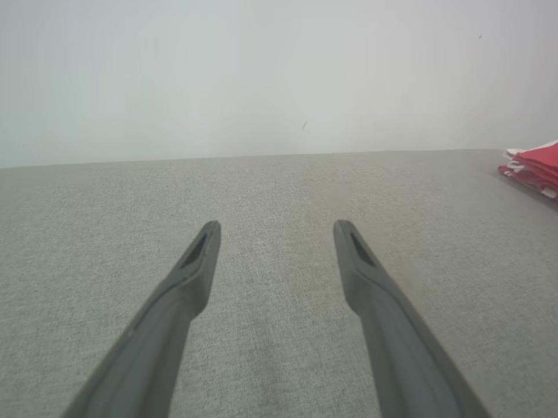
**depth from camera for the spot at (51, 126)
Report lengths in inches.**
approx. 18.3 inches

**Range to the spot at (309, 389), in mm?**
approx. 154 millimeters

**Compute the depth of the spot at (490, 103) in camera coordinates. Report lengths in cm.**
approx. 71.2 centimeters

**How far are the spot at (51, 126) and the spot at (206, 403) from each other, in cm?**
approx. 53.4 centimeters

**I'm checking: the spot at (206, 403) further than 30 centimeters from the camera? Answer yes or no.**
no

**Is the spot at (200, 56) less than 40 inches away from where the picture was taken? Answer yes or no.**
yes

